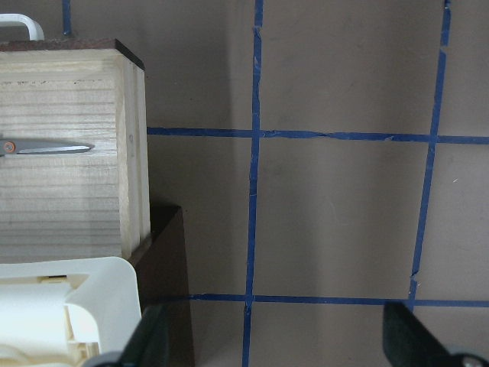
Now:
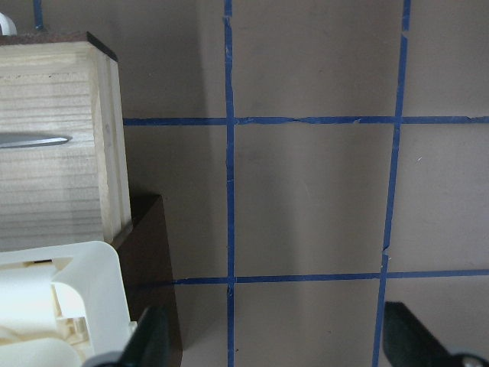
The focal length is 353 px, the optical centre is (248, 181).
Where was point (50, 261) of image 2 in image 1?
[65, 277]
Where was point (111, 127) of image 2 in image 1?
[135, 137]
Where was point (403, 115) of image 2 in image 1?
[439, 133]
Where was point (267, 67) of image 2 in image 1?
[297, 79]
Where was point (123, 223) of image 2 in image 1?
[142, 237]
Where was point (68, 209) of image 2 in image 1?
[86, 219]
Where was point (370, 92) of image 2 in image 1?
[405, 109]
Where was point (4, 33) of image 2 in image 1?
[31, 38]
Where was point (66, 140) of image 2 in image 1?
[88, 148]
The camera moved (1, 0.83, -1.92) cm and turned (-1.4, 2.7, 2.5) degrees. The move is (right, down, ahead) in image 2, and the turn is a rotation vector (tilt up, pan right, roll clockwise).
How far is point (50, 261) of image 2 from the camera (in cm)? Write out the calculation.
Match in image 1: (65, 277)
Lens distortion: small
Corrected for the turn = (65, 277) rotated by (1.4, -2.7, -2.5) degrees = (49, 279)
Parallax in y = 279 − 261 = 18 px
Pixels from centre = 279 − 181 = 98 px
Depth = (focal length × move down − pixels from centre × move ahead) / parallax = (353 × 0.83 − 98 × (-1.92)) / 18 = (292.99 − (-188.16)) / 18 = 481.15 / 18 = 26.7 cm
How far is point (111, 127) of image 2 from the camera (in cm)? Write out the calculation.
Match in image 1: (135, 137)
Lens distortion: small
Corrected for the turn = (135, 137) rotated by (1.4, -2.7, -2.5) degrees = (114, 133)
Parallax in y = 133 − 127 = 6 px, too small to triangulate
Estimated depth ≈ 34.6 cm
